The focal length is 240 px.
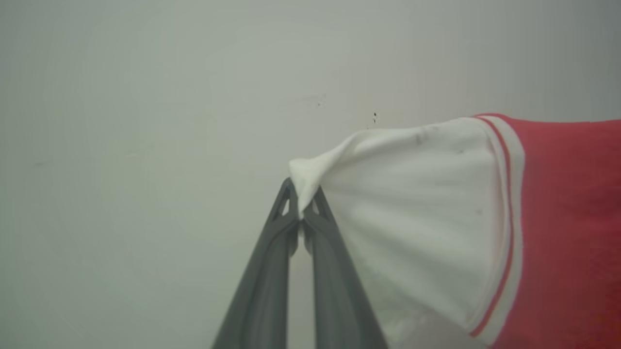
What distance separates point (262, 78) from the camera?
40.2 cm

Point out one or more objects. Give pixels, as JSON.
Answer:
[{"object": "white sleeve", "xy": [427, 204]}, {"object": "garment", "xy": [568, 218]}, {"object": "pale plain backdrop", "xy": [145, 145]}]

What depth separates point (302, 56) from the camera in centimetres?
41.5
